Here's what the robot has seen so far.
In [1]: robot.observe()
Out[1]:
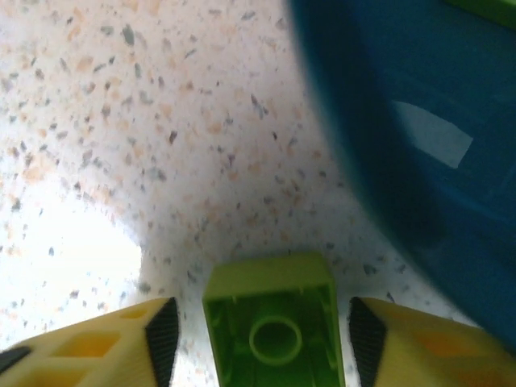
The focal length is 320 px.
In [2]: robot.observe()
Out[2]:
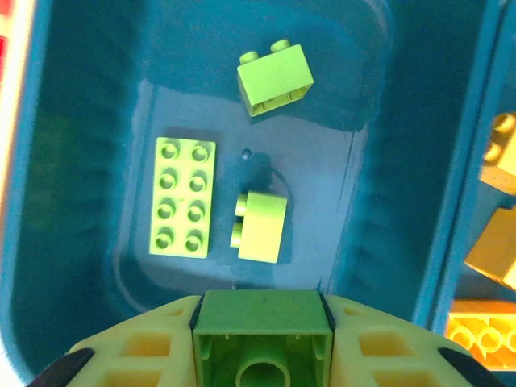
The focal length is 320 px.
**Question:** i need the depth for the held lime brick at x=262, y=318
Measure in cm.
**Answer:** about 7.4 cm

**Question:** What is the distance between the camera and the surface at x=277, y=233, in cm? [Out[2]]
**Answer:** about 15.6 cm

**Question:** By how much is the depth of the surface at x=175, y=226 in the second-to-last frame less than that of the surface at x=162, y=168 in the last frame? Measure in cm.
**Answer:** 7.0 cm

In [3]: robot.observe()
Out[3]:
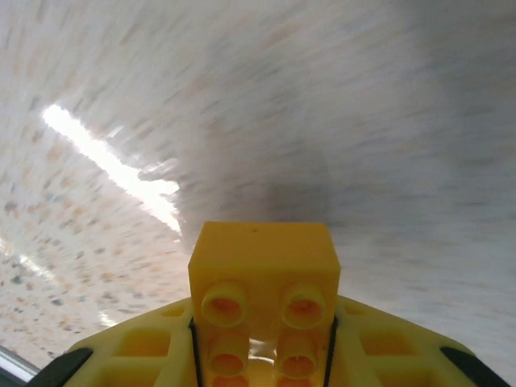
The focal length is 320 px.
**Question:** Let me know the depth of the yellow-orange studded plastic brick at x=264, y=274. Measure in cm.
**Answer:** about 6.7 cm

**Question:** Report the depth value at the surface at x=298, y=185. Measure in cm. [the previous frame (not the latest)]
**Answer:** about 17.9 cm

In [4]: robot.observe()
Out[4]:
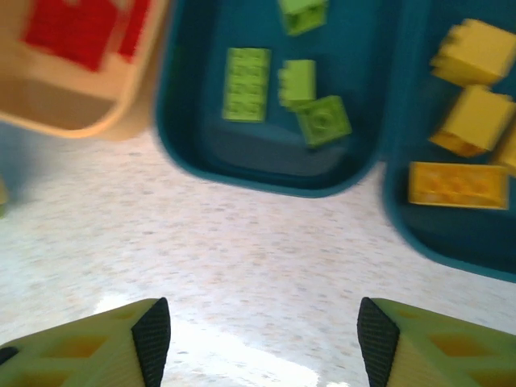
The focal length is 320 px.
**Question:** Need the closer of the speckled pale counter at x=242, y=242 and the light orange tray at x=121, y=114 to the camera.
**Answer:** the light orange tray

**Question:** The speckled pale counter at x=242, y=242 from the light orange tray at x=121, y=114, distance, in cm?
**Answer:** about 14.0 cm

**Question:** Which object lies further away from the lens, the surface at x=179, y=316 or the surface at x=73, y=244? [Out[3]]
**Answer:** the surface at x=73, y=244

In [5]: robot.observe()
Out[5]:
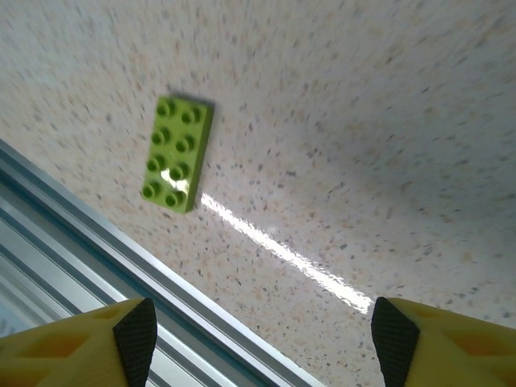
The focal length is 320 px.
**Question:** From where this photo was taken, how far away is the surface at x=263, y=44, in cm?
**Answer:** about 16.5 cm

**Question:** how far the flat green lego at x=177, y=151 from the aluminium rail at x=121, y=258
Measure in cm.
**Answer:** about 10.2 cm

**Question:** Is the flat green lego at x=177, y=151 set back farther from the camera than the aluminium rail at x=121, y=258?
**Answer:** no

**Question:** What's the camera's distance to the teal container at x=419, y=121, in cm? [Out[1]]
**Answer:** about 8.7 cm

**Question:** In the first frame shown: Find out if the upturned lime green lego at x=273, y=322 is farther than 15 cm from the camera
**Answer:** no

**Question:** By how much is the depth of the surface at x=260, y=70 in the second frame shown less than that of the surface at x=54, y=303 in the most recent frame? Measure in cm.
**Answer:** 10.6 cm

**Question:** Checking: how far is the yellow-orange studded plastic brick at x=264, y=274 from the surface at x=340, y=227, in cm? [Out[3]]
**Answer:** about 5.5 cm

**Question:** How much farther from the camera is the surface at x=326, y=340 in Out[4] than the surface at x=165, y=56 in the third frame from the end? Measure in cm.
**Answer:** 16.9 cm

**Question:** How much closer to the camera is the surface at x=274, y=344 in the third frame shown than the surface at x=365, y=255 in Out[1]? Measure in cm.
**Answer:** 2.4 cm

